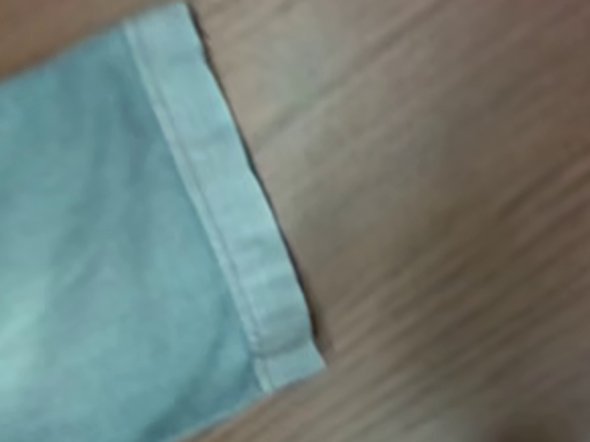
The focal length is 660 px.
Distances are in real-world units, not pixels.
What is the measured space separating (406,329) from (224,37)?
16.9 cm

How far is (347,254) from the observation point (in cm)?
33.5

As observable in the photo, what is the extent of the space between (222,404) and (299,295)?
0.239ft

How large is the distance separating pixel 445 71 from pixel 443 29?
19 mm

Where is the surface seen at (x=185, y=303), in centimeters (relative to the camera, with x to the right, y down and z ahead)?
(-5.8, 4.4, 34.3)

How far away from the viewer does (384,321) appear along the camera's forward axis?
1.102 feet

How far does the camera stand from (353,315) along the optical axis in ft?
1.105

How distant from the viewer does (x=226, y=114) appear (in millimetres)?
334

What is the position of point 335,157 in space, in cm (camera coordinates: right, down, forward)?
(1.8, -3.0, 33.2)

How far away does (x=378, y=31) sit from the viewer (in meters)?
0.326

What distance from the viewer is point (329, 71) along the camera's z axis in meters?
0.329

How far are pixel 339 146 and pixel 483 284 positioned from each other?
9.4 centimetres

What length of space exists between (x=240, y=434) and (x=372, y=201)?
0.459ft

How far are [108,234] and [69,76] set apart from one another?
86 mm

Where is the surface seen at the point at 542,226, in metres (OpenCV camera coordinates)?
(0.111, 0.003, 0.327)

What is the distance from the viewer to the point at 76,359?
1.151 ft

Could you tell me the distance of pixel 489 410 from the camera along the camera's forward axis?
0.335m

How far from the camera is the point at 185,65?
333mm
